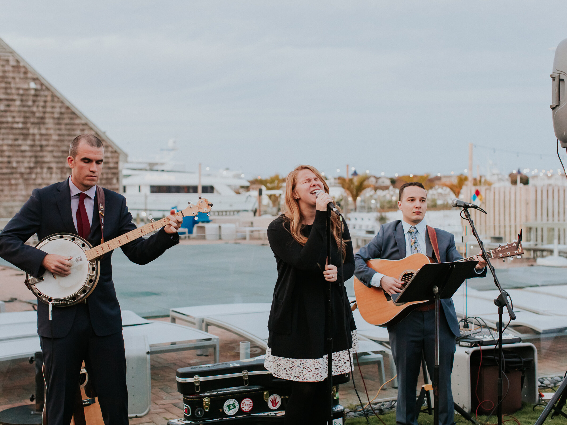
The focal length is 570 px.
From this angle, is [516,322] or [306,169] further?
[516,322]

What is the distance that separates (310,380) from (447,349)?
3.84 feet

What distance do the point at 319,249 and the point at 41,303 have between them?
1388 mm

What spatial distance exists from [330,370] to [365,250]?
1.32m

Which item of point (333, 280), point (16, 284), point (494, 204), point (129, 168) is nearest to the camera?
point (333, 280)

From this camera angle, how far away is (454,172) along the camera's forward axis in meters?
39.8

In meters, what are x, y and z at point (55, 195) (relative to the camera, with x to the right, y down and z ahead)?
(-1.13, -0.09, 2.84)

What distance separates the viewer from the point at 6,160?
66.8 ft

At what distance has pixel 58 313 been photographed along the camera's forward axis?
8.95ft

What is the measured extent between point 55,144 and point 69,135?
2.02ft

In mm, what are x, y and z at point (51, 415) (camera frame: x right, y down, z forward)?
(-1118, 981, 2749)

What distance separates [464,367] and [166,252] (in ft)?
16.3

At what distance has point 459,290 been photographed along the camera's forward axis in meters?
6.58

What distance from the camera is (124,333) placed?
15.5 ft

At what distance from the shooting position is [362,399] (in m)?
4.68

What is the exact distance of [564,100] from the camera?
350 cm

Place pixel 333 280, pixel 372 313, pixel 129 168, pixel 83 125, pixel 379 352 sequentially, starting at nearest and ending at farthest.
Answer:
pixel 333 280
pixel 372 313
pixel 379 352
pixel 83 125
pixel 129 168

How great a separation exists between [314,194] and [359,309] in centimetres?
122

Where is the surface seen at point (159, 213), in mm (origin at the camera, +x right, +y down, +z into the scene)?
(-9122, 50, 42020)

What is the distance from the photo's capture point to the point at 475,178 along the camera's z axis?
41700mm

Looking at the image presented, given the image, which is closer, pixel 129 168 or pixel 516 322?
pixel 516 322

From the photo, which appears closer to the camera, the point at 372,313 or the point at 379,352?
the point at 372,313

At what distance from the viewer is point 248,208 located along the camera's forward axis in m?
46.9
